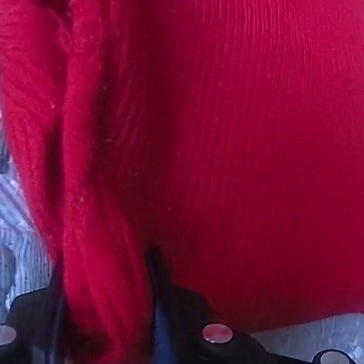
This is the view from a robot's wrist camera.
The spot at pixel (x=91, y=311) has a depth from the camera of 0.09 meters.
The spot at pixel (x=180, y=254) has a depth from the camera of 0.14 meters.
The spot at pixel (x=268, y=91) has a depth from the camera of 0.15 meters.
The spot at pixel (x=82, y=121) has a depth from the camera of 0.10 meters.
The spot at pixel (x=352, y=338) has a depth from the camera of 0.25 meters.
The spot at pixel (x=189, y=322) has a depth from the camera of 0.08 meters.
